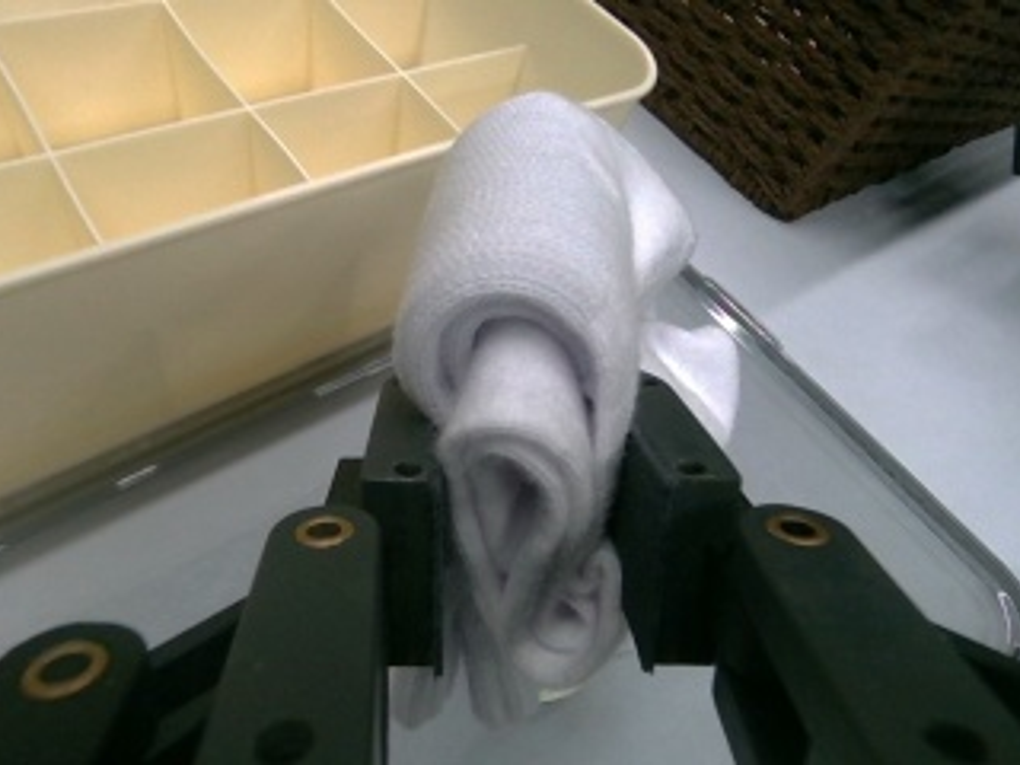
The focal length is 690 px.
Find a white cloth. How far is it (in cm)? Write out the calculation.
Location: (556, 227)
Edges: (407, 388), (627, 428)
Size in pixels = √((627 − 407)² + (428 − 388)²) = 224 px
True size ≈ 2.8 cm
Depth = focal length × true size ÷ size in pixels = 690 × 2.8 ÷ 224 = 8.6 cm
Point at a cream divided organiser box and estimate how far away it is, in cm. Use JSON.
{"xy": [100, 186], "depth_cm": 19.5}
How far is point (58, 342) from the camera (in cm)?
14.6
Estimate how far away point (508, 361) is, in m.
0.08
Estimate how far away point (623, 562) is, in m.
0.09
